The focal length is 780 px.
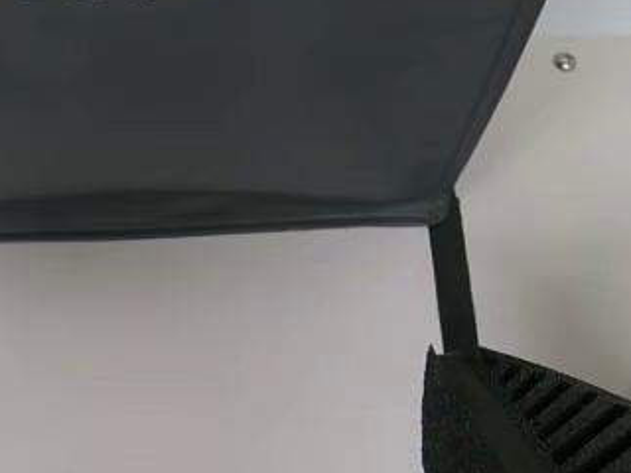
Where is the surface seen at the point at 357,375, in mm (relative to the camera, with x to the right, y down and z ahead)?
(21, 71, 394)

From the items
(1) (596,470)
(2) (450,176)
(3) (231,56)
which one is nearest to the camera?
(1) (596,470)

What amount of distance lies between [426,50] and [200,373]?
186mm

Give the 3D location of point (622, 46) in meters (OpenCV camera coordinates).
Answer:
(0.186, -0.115, 0.515)

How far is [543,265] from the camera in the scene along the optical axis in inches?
17.13

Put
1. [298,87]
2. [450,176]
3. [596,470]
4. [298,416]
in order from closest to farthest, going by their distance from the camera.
1. [596,470]
2. [298,87]
3. [298,416]
4. [450,176]

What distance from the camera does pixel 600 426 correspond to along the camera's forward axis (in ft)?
0.311

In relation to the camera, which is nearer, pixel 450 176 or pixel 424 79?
pixel 424 79

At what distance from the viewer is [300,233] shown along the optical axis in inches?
16.90

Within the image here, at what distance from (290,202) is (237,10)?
0.488ft

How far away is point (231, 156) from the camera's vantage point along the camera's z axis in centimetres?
36.2

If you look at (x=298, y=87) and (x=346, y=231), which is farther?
(x=346, y=231)

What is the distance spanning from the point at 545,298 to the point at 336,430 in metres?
0.135

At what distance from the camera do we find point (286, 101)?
0.330 m

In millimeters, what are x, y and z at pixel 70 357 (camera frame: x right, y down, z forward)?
(-126, 62, 382)

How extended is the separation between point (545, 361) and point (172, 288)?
196mm

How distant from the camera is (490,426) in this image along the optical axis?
0.311 feet

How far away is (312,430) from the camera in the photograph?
0.377 metres

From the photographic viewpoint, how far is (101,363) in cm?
38.3

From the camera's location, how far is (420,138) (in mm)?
374

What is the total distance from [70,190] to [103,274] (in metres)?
0.053

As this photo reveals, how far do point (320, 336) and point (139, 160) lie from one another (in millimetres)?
129
